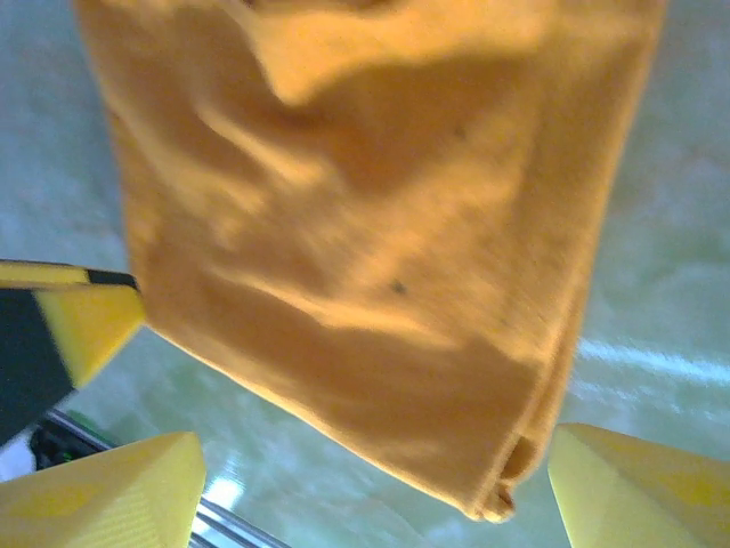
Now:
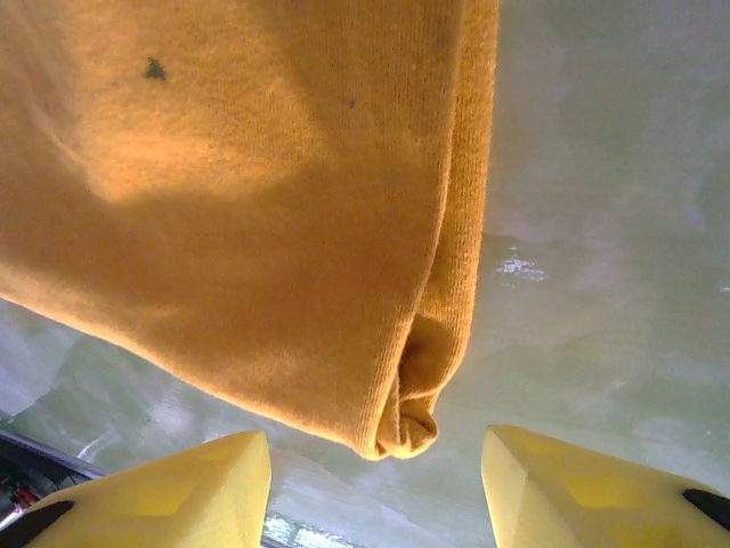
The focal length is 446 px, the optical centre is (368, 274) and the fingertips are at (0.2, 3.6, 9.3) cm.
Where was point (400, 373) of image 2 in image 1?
[504, 466]
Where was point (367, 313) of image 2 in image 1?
[491, 427]
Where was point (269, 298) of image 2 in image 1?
[425, 408]
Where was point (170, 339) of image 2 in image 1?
[347, 420]
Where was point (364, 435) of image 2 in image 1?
[474, 502]
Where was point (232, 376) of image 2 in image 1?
[387, 450]
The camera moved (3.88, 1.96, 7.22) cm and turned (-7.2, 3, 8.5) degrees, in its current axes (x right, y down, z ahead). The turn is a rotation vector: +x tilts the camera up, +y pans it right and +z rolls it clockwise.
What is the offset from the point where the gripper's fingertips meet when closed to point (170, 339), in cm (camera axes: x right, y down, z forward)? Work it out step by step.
Same point in image 1: (347, 420)
Lens distortion: small
With the camera's turn undone = (347, 420) rotated by (7.2, -3, -8.5) degrees = (342, 364)
Shift in x = 342 − 170 = 172 px
Pixels from centre = 342 − 368 = -26 px
Depth = (focal length × move right − pixels from centre × move ahead) / shift = (446 × 3.88 − (-26) × 7.22) / 172 = (1730.48 − (-187.72)) / 172 = 1918.2 / 172 = 11.2 cm
Right of the camera = (x − centre x) × depth / focal length = (170 − 368) × 11.2 / 446 = -5.0 cm
Down from the camera = (y − centre y) × depth / focal length = (339 − 274) × 11.2 / 446 = 1.6 cm
Offset = (right, down, depth) − fingertips = (-5.0, 1.6, 11.2) − (0.2, 3.6, 9.3) = (-5.2, -2.0, 1.9) cm
Between the fingers? no
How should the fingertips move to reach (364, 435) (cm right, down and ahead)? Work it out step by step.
Same point in image 1: (474, 502)
Lens distortion: small
With the camera's turn undone = (474, 502) rotated by (7.2, -3, -8.5) degrees = (471, 418)
Shift in x = 471 − 364 = 107 px
Pixels from centre = 471 − 368 = 103 px
Depth = (focal length × move right − pixels from centre × move ahead) / shift = (446 × 3.88 − 103 × 7.22) / 107 = (1730.48 − 743.66) / 107 = 986.82 / 107 = 9.2 cm
Right of the camera = (x − centre x) × depth / focal length = (364 − 368) × 9.2 / 446 = -0.1 cm
Down from the camera = (y − centre y) × depth / focal length = (435 − 274) × 9.2 / 446 = 3.3 cm
Offset = (right, down, depth) − fingertips = (-0.1, 3.3, 9.2) − (0.2, 3.6, 9.3) = (-0.3, -0.3, -0.1) cm
Between the fingers? yes
